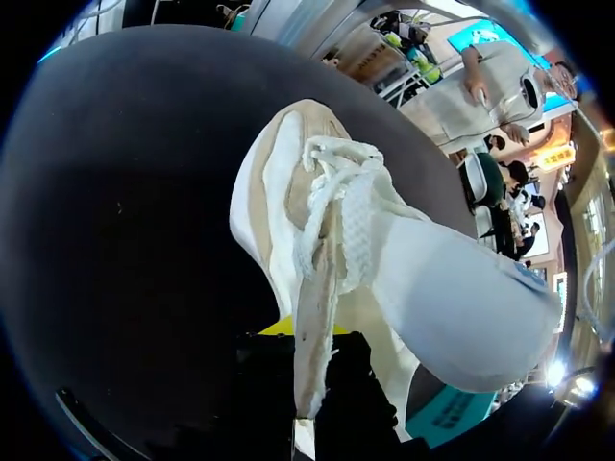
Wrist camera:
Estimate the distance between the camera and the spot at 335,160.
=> 10.1 cm.
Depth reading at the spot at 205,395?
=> 10.8 cm.
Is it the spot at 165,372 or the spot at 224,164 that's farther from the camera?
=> The spot at 224,164.
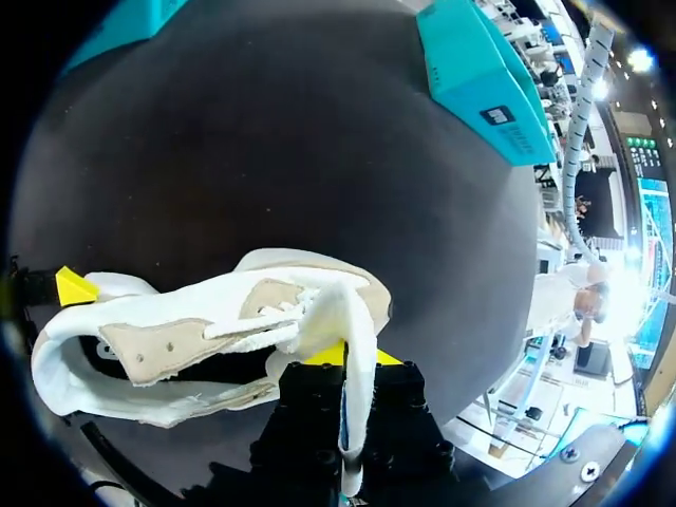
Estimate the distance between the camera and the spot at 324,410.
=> 6.2 cm.
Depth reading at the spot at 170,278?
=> 13.6 cm.
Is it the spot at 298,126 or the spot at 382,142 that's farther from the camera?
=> The spot at 382,142.
